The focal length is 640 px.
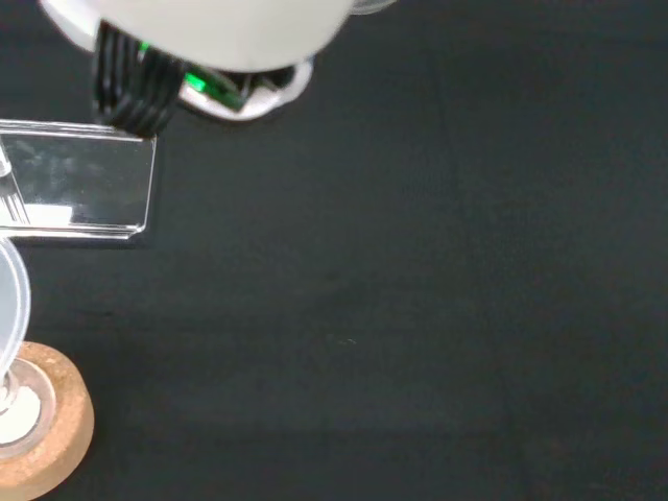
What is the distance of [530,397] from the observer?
0.403m

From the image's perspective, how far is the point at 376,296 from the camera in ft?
1.419

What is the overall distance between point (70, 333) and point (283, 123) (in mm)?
232

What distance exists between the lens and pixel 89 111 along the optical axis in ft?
1.635

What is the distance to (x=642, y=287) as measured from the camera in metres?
0.464

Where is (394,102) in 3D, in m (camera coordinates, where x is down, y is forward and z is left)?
(-0.128, 0.548, -0.049)

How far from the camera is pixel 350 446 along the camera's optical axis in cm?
37.1

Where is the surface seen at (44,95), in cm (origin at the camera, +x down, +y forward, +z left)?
(-12.2, 50.3, 22.9)

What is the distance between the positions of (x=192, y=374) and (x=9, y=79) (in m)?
0.298

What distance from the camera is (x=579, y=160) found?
1.749ft

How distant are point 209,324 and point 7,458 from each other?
13.3cm

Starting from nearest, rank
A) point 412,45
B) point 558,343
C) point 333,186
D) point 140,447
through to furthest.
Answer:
point 140,447
point 558,343
point 333,186
point 412,45

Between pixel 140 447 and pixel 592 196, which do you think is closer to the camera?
pixel 140 447

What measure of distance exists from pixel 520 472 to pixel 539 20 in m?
0.459

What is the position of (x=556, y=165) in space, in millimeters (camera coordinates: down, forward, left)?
(-71, 527, -180)

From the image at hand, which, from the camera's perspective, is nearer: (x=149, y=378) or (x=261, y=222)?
(x=149, y=378)

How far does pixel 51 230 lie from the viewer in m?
0.432

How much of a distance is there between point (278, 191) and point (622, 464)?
29.0 cm

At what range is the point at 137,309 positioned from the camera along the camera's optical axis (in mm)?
406

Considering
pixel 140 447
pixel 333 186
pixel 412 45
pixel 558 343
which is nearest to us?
pixel 140 447

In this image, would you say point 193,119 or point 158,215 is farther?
point 193,119

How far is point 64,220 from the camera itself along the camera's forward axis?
0.437m

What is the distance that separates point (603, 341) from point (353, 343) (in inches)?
6.74
